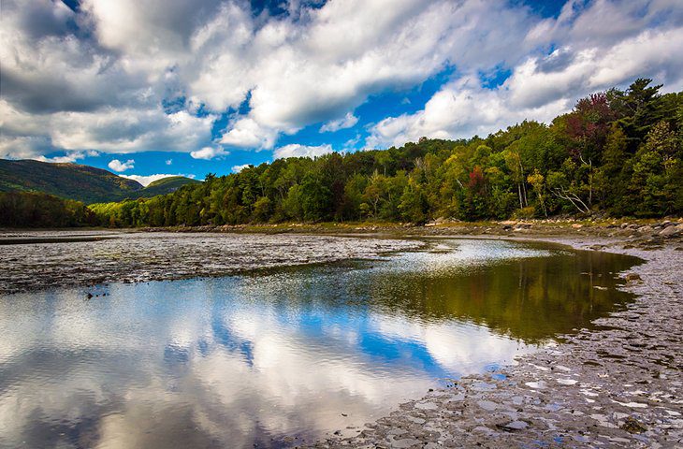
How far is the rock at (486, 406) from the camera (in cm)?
659.8
